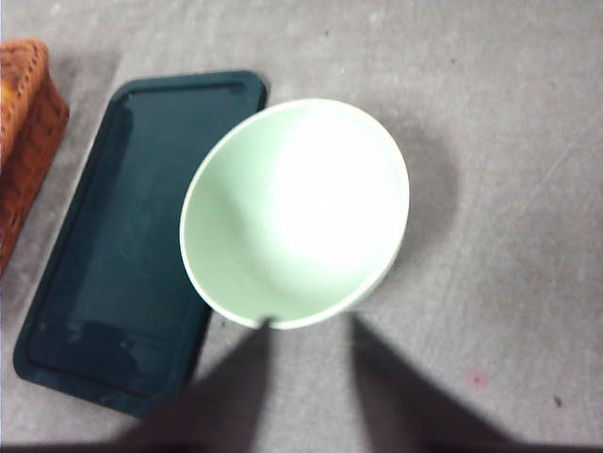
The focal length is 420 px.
The distance between the lens and the spot at pixel <58, 328> is 13.0 inches.
Between the spot at pixel <285, 144> and the spot at pixel <556, 224>, the lens is nearest to the spot at pixel <556, 224>.
Measured from the camera, the spot at pixel <65, 37> is 19.1 inches away.
The spot at pixel <285, 144> and the grey table at <509, 141> sit about 5.5 inches from each other.
The estimated depth of the grey table at <509, 141> from the camera is 10.3 inches.
The spot at pixel <533, 278> has a depth from the camera of 9.1 inches.
